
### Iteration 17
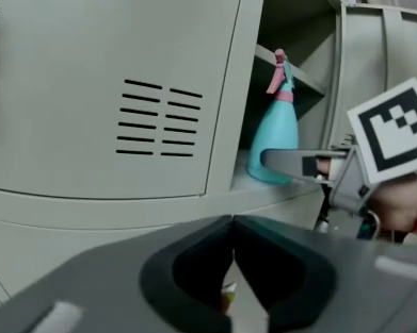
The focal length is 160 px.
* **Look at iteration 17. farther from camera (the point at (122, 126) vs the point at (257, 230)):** the point at (122, 126)

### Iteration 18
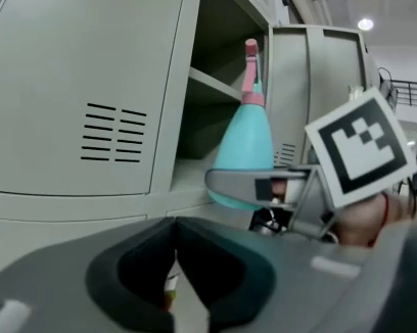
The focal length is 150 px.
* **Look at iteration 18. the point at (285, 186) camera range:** 137 mm
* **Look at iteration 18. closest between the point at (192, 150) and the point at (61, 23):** the point at (61, 23)
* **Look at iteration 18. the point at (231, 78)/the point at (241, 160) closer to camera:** the point at (241, 160)
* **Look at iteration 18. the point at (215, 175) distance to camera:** 175 mm
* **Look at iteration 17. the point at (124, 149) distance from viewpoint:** 123 mm
